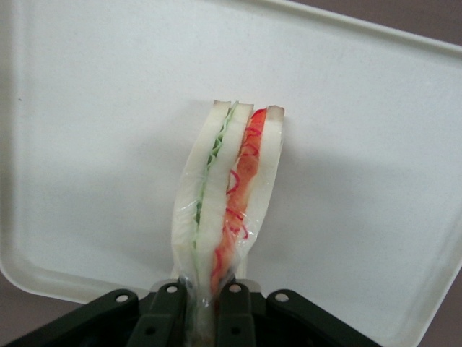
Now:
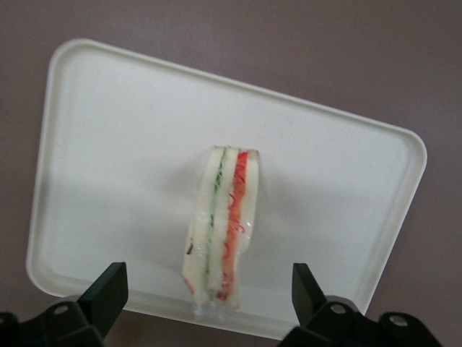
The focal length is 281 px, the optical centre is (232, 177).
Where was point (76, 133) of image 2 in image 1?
[41, 83]
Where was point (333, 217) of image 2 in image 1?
[394, 194]
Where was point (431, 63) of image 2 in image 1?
out of view
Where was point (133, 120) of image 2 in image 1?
[117, 62]
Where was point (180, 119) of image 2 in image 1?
[180, 59]
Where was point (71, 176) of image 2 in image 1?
[40, 143]
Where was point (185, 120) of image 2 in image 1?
[188, 59]
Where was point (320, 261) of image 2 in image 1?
[372, 252]
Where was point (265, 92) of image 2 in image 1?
[303, 11]
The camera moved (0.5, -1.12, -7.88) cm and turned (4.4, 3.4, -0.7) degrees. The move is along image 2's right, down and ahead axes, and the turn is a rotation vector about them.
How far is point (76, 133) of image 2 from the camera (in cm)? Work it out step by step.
Match in image 1: (41, 83)
Lens distortion: small
Corrected for the turn = (41, 83) rotated by (-4.4, -3.4, 0.7) degrees = (22, 101)
Parallax in x = 22 - 76 = -54 px
Pixels from centre = 22 - 232 = -210 px
Depth = (focal length × move right - pixels from centre × move ahead) / parallax = (281 × 0.5 - (-210) × (-7.88)) / (-54) = (140.5 - 1654.8) / (-54) = -1514.3 / (-54) = 28.0 cm
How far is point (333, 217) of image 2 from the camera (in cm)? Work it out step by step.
Match in image 1: (394, 194)
Lens distortion: small
Corrected for the turn = (394, 194) rotated by (-4.4, -3.4, 0.7) degrees = (373, 217)
Parallax in x = 373 - 333 = 40 px
Pixels from centre = 373 - 232 = 141 px
Depth = (focal length × move right - pixels from centre × move ahead) / parallax = (281 × 0.5 - 141 × (-7.88)) / 40 = (140.5 - (-1111.08)) / 40 = 1251.58 / 40 = 31.3 cm
